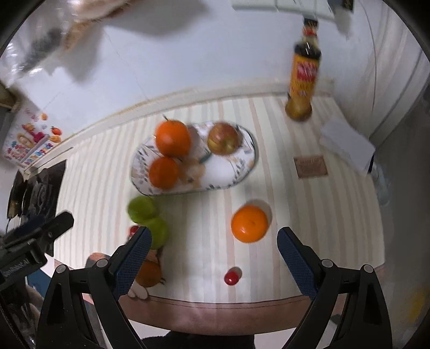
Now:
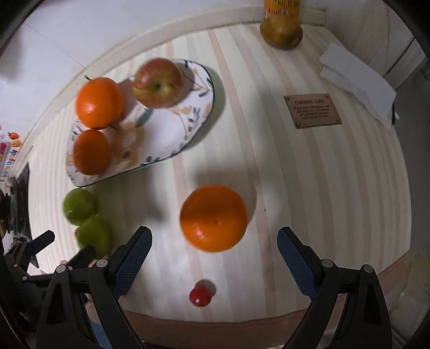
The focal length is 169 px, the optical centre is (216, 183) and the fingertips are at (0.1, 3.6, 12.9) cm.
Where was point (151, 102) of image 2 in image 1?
[218, 152]
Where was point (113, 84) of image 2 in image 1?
[186, 129]
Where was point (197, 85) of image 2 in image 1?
[243, 144]
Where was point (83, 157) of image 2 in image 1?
[160, 175]
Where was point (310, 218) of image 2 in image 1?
[303, 232]
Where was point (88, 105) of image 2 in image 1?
[167, 138]
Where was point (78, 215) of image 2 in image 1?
[141, 216]
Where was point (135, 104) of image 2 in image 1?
[197, 146]
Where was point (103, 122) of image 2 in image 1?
[176, 154]
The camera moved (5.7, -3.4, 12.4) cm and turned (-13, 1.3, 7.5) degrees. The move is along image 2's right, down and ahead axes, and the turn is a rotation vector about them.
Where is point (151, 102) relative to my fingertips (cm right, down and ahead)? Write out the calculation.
In image 1: (218, 152)
Lens distortion: too large to triangulate
Depth by eye ≈ 16.6 cm
Right of the camera ≈ -7.3 cm
Down from the camera ≈ -9.1 cm
Offset = (right, down, depth) - fingertips = (-7.3, -9.1, 16.6) - (0.1, 3.6, 12.9) = (-7.4, -12.7, 3.7) cm
If I closed now, would that point be between the fingertips? no
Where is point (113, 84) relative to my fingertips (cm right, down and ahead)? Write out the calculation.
In image 1: (186, 129)
Lens distortion: too large to triangulate
Depth by eye ≈ 16.6 cm
Right of the camera ≈ -13.9 cm
Down from the camera ≈ -13.3 cm
Offset = (right, down, depth) - fingertips = (-13.9, -13.3, 16.6) - (0.1, 3.6, 12.9) = (-14.0, -16.9, 3.7) cm
If I closed now, would that point be between the fingertips? no
